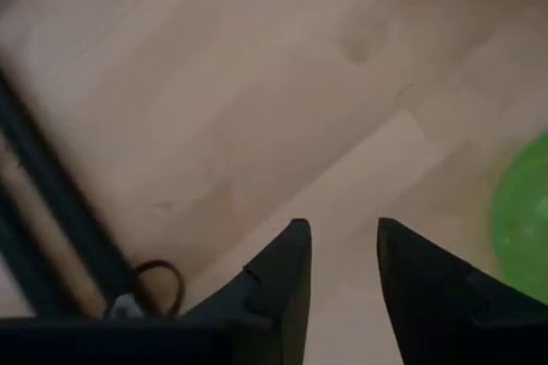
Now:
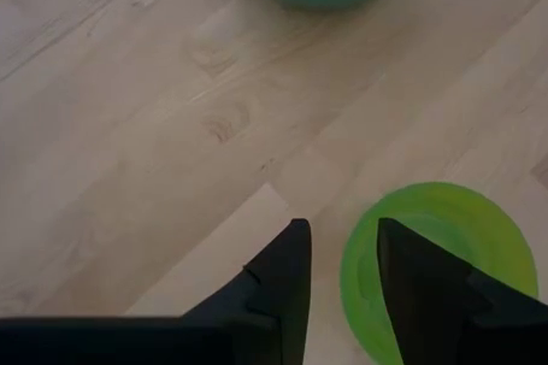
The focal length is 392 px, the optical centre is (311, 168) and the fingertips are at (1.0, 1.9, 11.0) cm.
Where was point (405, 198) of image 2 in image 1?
out of view
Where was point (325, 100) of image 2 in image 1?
[476, 18]
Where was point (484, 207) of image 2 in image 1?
out of view
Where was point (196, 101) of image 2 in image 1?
[332, 18]
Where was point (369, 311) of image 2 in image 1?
[515, 259]
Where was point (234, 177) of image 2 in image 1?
[368, 103]
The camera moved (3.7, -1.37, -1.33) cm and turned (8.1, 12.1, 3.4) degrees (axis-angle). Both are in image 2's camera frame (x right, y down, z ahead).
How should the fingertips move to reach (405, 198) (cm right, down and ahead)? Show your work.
In image 1: out of view, so can't triangulate
Depth by eye ≈ 28.2 cm
Right of the camera = (x - centre x) * depth / focal length = (405 - 311) * 28.2 / 392 = 6.8 cm
Down from the camera = (y - centre y) * depth / focal length = (198 - 168) * 28.2 / 392 = 2.2 cm
From the fingertips = (right, down, depth) - fingertips = (6.8, 2.2, 28.2) - (1.0, 1.9, 11.0) = (5.8, 0.3, 17.2) cm
Between the fingers? no
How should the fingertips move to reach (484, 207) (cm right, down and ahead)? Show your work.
In image 1: out of view, so can't triangulate
Depth by eye ≈ 27.6 cm
Right of the camera = (x - centre x) * depth / focal length = (484 - 311) * 27.6 / 392 = 12.2 cm
Down from the camera = (y - centre y) * depth / focal length = (207 - 168) * 27.6 / 392 = 2.7 cm
From the fingertips = (right, down, depth) - fingertips = (12.2, 2.7, 27.6) - (1.0, 1.9, 11.0) = (11.2, 0.8, 16.6) cm
Between the fingers? no
